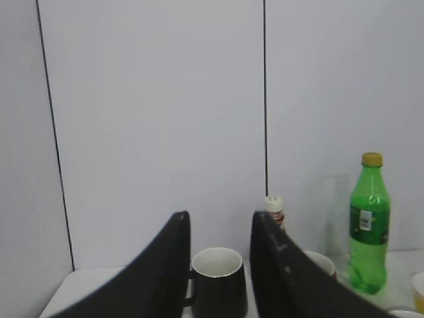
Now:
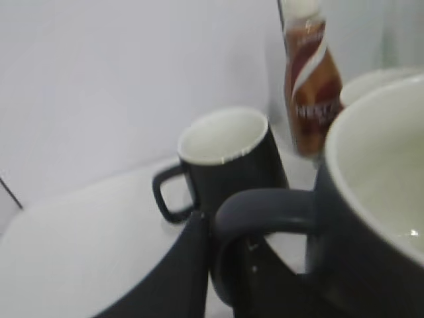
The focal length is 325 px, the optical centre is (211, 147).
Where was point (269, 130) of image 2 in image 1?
[242, 267]
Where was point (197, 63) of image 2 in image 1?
[213, 211]
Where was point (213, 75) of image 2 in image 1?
[221, 220]
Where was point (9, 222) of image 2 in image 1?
[66, 278]
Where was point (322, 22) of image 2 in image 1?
[282, 216]
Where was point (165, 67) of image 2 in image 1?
[194, 208]
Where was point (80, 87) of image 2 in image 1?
[143, 206]
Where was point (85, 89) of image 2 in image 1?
[146, 208]
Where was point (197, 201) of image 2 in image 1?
[193, 298]
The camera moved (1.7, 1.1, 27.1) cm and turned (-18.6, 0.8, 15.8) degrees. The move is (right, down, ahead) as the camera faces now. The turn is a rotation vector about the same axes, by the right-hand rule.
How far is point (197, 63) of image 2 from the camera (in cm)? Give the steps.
Match in image 1: (213, 211)
Lens distortion: small
Without the rotation = (213, 211) rotated by (18.6, -0.8, -15.8) degrees = (211, 103)
Shift in y = 103 − 63 = 40 px
Pixels from centre = 103 − 147 = -44 px
Depth = (focal length × move down − pixels from centre × move ahead) ÷ shift = (325 × 1.1 − (-44) × 27.1) ÷ 40 = (357.5 − (-1192.4)) ÷ 40 = 1549.9 ÷ 40 = 38.7 cm
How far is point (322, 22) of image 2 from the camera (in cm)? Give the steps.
Match in image 1: (282, 216)
Lens distortion: small
Without the rotation = (282, 216) rotated by (18.6, -0.8, -15.8) degrees = (278, 89)
Shift in y = 89 − 22 = 67 px
Pixels from centre = 89 − 147 = -58 px
Depth = (focal length × move down − pixels from centre × move ahead) ÷ shift = (325 × 1.1 − (-58) × 27.1) ÷ 67 = (357.5 − (-1571.8)) ÷ 67 = 1929.3 ÷ 67 = 28.8 cm
